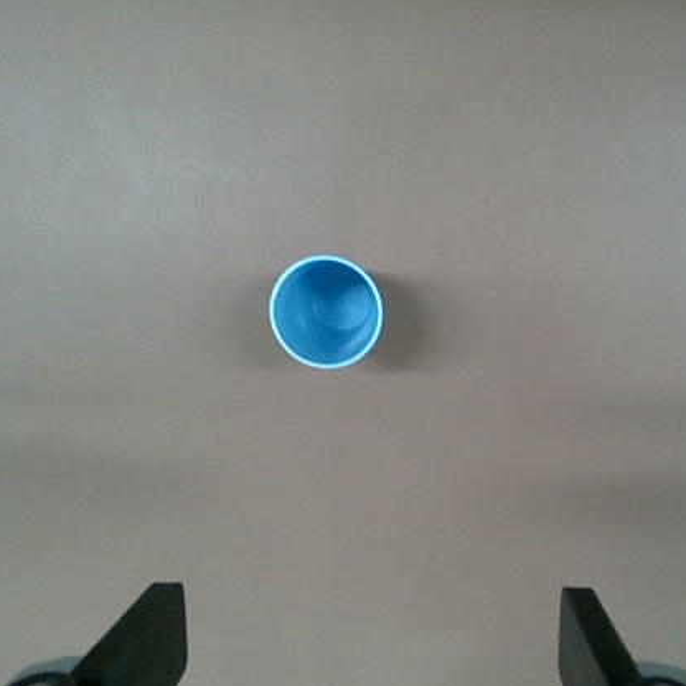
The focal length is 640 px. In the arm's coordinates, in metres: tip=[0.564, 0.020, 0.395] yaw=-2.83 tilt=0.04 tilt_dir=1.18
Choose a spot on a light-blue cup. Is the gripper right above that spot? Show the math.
Light-blue cup: pixel (327, 309)
Where the gripper would land: (415, 371)
Gap right in the image ≈ -0.073 m
Gap up in the image ≈ 0.055 m
Image right, in the arm's axes = (cos(yaw), sin(yaw)) = (cos(-2.83), sin(-2.83)) = (-0.952, -0.307)
Image up, in the arm's axes = (-sin(yaw), cos(yaw)) = (0.307, -0.952)
Move = gap right × image right + gap up × image up = -0.073 × (-0.952, -0.307) + 0.055 × (0.307, -0.952) = (0.086, -0.030) m
Target = tip + move = (0.564, 0.020) + (0.086, -0.030) = (0.650, -0.010) m
Distance to move = √(0.086² + (-0.030)²) = 0.091 m
Lined up (within 0.02 m)? 0.091 ≥ 0.02, so no
